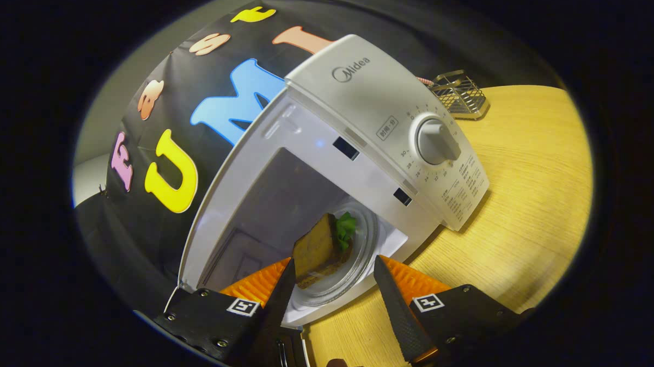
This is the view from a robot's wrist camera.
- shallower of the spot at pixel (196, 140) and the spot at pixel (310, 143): The spot at pixel (310, 143).
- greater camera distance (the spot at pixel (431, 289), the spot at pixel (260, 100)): The spot at pixel (260, 100).
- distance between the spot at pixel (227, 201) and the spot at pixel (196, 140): 54.8 cm.
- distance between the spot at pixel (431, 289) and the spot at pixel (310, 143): 13.8 cm.
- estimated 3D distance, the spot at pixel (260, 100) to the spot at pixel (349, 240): 52.4 cm.
